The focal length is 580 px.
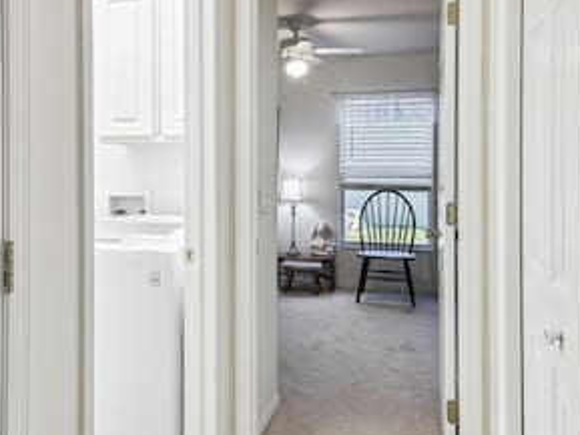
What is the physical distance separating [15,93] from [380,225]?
543 cm

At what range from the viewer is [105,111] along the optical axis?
284cm

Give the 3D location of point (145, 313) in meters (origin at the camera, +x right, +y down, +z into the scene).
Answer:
(-0.58, 0.38, 2.29)

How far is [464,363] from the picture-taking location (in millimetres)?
2220

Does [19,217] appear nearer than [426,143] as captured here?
Yes

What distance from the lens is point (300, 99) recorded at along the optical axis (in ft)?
21.2

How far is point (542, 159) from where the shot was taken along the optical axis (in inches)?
58.7

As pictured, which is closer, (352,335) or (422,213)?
(352,335)

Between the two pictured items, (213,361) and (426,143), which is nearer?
(213,361)

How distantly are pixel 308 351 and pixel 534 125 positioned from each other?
119 inches

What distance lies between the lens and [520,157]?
1.76 meters

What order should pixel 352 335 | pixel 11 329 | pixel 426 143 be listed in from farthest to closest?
pixel 426 143, pixel 352 335, pixel 11 329

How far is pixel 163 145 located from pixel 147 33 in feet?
1.94

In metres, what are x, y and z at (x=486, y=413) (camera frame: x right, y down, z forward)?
(0.70, 0.70, 2.22)

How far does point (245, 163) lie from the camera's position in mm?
2331

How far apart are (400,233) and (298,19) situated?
2.54m

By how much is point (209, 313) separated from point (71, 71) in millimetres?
1193

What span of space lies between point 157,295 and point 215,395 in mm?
441

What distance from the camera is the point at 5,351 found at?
3.49 feet

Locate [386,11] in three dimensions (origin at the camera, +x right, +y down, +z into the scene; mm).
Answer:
(737, -1629, 4573)

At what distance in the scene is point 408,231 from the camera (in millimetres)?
6128

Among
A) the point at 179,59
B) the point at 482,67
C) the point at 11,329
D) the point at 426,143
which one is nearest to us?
the point at 11,329

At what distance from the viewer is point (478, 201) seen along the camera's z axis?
216 cm
